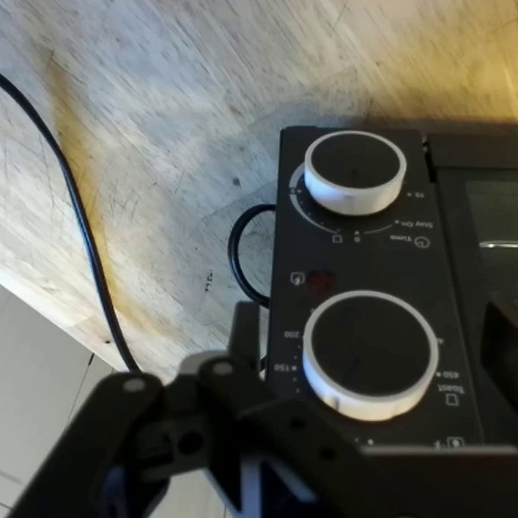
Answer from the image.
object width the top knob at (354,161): 41mm
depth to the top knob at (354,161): 224mm
